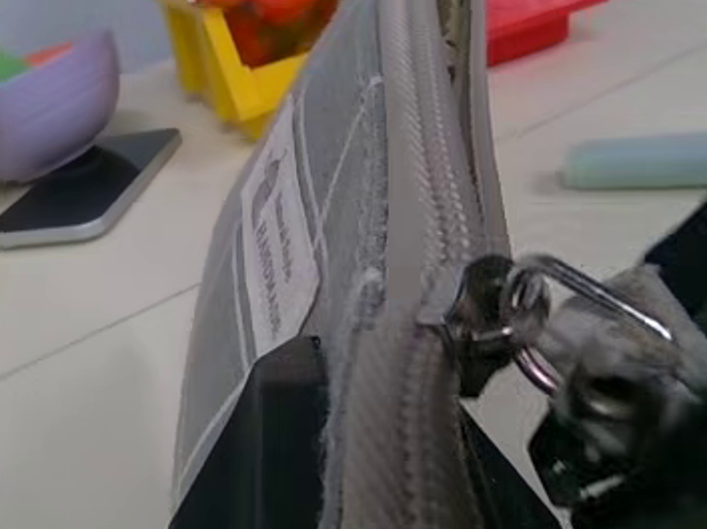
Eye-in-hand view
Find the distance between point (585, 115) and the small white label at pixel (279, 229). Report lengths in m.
roughly 0.308 m
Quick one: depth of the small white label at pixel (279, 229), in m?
roughly 0.133 m
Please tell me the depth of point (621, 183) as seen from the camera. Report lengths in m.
roughly 0.328 m
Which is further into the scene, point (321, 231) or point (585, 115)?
point (585, 115)
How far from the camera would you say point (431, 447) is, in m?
roughly 0.064 m
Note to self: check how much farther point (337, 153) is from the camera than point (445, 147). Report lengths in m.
roughly 0.021 m
